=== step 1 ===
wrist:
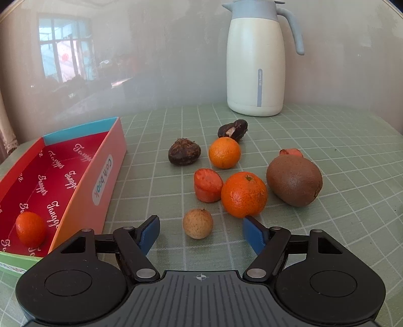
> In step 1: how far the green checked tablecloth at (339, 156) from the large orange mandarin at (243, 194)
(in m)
0.203 m
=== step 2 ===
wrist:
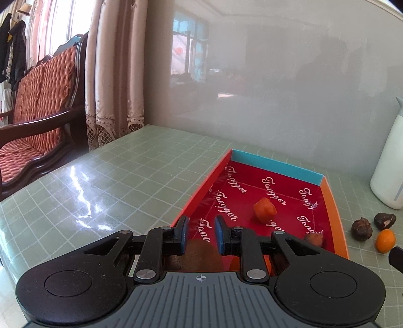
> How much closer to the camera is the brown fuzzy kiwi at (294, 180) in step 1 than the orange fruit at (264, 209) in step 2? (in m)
0.072 m
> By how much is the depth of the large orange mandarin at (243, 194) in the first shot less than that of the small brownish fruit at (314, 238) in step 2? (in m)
0.030 m
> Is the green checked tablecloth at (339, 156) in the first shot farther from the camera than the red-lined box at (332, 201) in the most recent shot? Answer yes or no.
Yes
